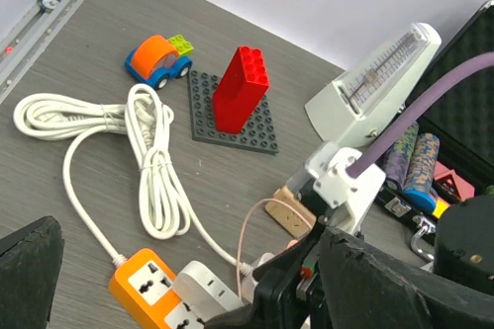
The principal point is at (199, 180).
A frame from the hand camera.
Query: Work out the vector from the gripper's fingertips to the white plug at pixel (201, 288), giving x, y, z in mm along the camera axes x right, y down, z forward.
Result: (4, 73, 211)
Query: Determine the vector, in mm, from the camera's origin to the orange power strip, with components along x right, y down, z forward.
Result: (-54, 93, 405)
